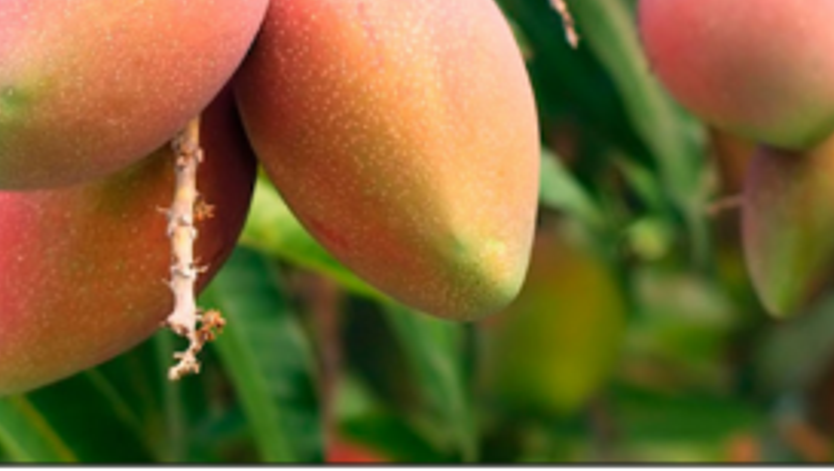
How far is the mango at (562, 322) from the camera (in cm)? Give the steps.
Endpoints: (598, 257), (514, 397)
Physical size ~ 9.6 cm
Apparent size = sqrt((598 - 514)**2 + (397 - 257)**2) = 163 px
Focal length ~ 3310 px
Depth = focal length * physical size / apparent size = 3310 * 9.6 / 163 = 194.9 cm
